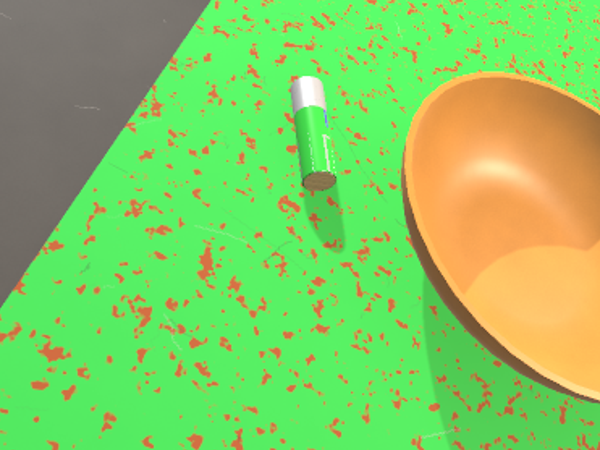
real distance the battery at 312,135 to the bowl at 561,241:
5.1 inches.
shallower of the surface at 481,63 and the battery at 312,135:
The battery at 312,135.
distance from camera to the bowl at 561,241:
12.3 inches.
extra camera distance the surface at 468,29 compared to the surface at 298,84:
3.6 inches.
foreground pick, the surface at 565,112 vs the surface at 266,201:
The surface at 266,201.
estimated 3D distance, the surface at 565,112 to the surface at 481,63:
2.6 inches.
deeper of the surface at 424,83 and the surface at 91,267:
The surface at 424,83.
